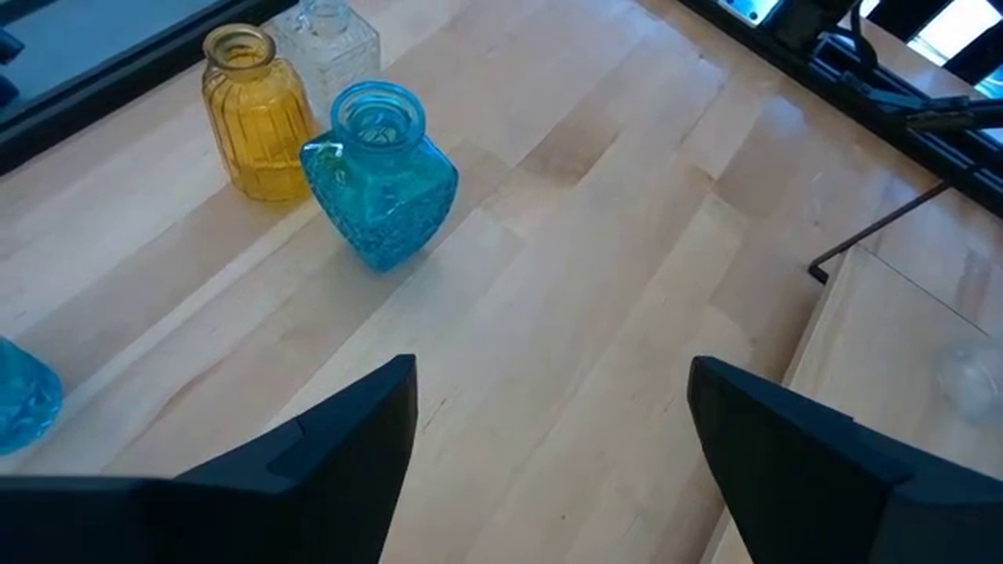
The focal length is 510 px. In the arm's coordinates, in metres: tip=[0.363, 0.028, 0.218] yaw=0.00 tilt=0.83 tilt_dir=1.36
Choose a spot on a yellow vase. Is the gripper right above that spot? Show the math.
Yellow vase: pixel (257, 115)
Spot straight below the gripper: (439, 480)
Error right in the picture ≈ -0.126 m
Error up in the picture ≈ 0.187 m
Picture right, in the arm's axes = (cos(yaw), sin(yaw)) = (cos(0.00), sin(0.00)) = (1.000, 0.000)
Picture up, in the arm's axes = (-sin(yaw), cos(yaw)) = (0.000, 1.000)
Move = error right × picture right + error up × picture up = -0.126 × (1.000, 0.000) + 0.187 × (0.000, 1.000) = (-0.126, 0.187) m
Target = tip + move = (0.363, 0.028) + (-0.126, 0.187) = (0.237, 0.215) m
Length of the move = √((-0.126)² + 0.187²) = 0.225 m
Lined up (within 0.02 m)? 0.225 ≥ 0.02, so no
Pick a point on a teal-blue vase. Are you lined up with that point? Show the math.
Teal-blue vase: pixel (378, 177)
Spot straight below the gripper: (439, 480)
Error right in the picture ≈ -0.052 m
Error up in the picture ≈ 0.140 m
Picture right, in the arm's axes = (cos(yaw), sin(yaw)) = (cos(0.00), sin(0.00)) = (1.000, 0.000)
Picture up, in the arm's axes = (-sin(yaw), cos(yaw)) = (0.000, 1.000)
Move = error right × picture right + error up × picture up = -0.052 × (1.000, 0.000) + 0.140 × (0.000, 1.000) = (-0.052, 0.140) m
Target = tip + move = (0.363, 0.028) + (-0.052, 0.140) = (0.311, 0.168) m
Length of the move = √((-0.052)² + 0.140²) = 0.149 m
Lined up (within 0.02 m)? 0.149 ≥ 0.02, so no
